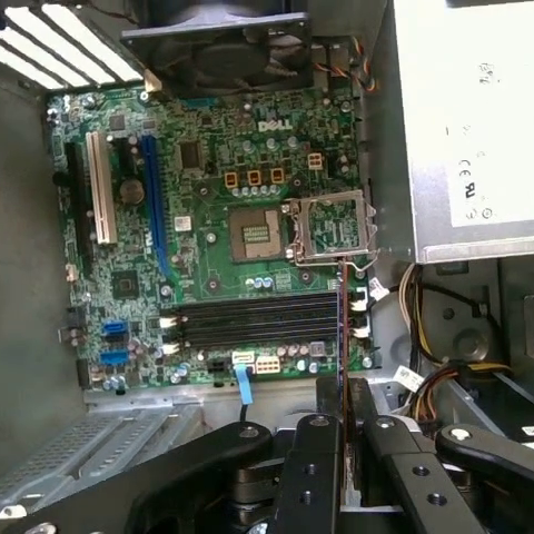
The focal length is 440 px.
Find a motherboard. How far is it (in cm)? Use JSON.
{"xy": [215, 214], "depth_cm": 35.3}
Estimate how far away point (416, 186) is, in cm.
20.7
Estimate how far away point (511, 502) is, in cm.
9.3
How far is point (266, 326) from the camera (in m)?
0.353
